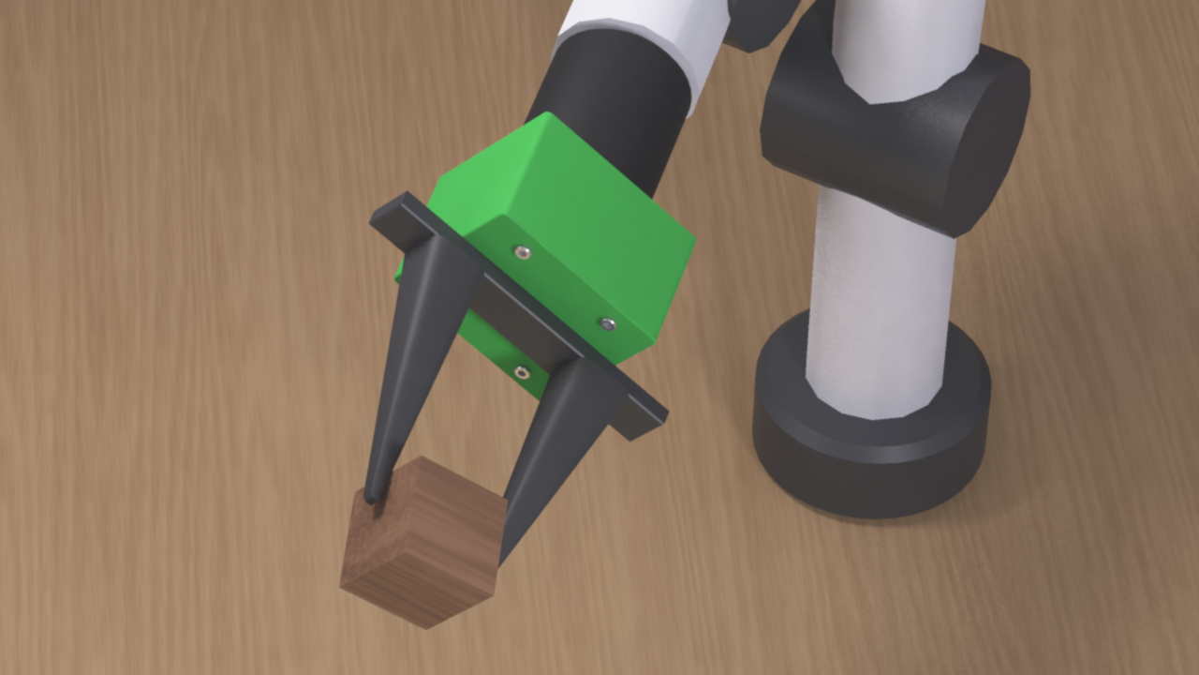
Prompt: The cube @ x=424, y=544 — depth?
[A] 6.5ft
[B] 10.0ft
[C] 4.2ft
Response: C

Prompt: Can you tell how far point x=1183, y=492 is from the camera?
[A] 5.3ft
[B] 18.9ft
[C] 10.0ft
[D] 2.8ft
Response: A

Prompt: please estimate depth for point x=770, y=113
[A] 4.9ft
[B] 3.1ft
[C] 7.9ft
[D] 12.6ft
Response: A

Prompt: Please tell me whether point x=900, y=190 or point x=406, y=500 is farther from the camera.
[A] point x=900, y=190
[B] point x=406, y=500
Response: A

